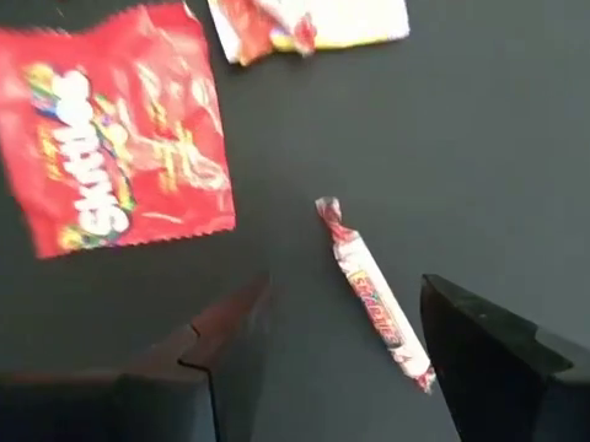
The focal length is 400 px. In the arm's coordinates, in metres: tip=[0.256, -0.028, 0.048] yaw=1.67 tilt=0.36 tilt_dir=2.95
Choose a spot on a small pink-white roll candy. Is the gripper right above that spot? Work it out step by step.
Small pink-white roll candy: at (376, 291)
Going straight down, the gripper lands at: (325, 266)
Gap right in the image ~ 0.017 m
Gap up in the image ~ -0.008 m
Image right, in the arm's axes = (cos(yaw), sin(yaw)) = (cos(1.67), sin(1.67)) = (-0.099, 0.995)
Image up, in the arm's axes = (-sin(yaw), cos(yaw)) = (-0.995, -0.099)
Move = gap right * image right + gap up * image up = 0.017 * (-0.099, 0.995) + (-0.008) * (-0.995, -0.099) = (0.006, 0.018) m
New position = tip + move = (0.256, -0.028) + (0.006, 0.018) = (0.262, -0.010) m
Distance to move = sqrt(0.006**2 + 0.018**2) = 0.019 m
Lined up (within 0.02 m)? 0.019 < 0.02, so yes
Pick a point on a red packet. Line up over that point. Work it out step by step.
Red packet: at (106, 123)
Going straight down, the gripper lands at: (325, 266)
Gap right in the image ~ -0.081 m
Gap up in the image ~ 0.053 m
Image right, in the arm's axes = (cos(yaw), sin(yaw)) = (cos(1.67), sin(1.67)) = (-0.099, 0.995)
Image up, in the arm's axes = (-sin(yaw), cos(yaw)) = (-0.995, -0.099)
Move = gap right * image right + gap up * image up = -0.081 * (-0.099, 0.995) + 0.053 * (-0.995, -0.099) = (-0.045, -0.086) m
New position = tip + move = (0.256, -0.028) + (-0.045, -0.086) = (0.211, -0.114) m
Distance to move = sqrt((-0.045)**2 + (-0.086)**2) = 0.097 m
Lined up before moving (within 0.02 m)? 0.097 >= 0.02, so no
